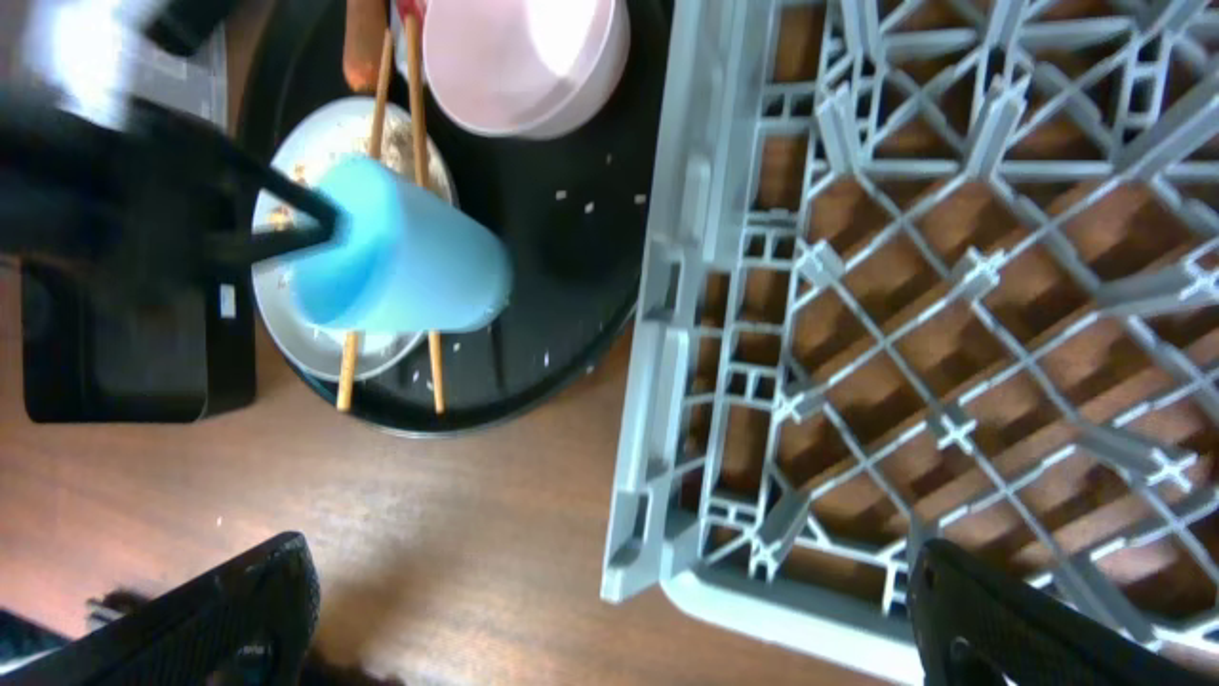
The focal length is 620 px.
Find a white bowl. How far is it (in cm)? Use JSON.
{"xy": [524, 56], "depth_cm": 37.1}
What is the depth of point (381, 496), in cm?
42.0
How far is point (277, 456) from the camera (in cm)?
46.7
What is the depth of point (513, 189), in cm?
37.8
